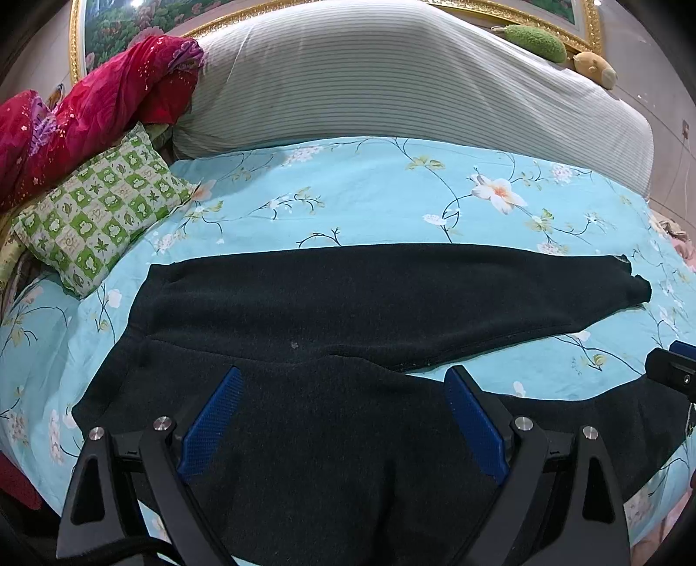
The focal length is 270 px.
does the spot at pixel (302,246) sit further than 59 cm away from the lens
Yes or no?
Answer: no
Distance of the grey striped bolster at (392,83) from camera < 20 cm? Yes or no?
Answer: no
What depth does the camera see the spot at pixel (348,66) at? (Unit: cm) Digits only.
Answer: 39.8
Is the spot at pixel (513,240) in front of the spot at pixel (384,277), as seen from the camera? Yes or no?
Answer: no
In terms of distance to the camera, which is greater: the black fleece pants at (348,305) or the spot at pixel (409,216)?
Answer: spot at pixel (409,216)
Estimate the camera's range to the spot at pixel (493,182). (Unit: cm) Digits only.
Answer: 43.6
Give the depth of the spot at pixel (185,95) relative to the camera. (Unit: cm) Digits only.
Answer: 46.5
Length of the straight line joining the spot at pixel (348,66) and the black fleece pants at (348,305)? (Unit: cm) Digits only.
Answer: 49.1
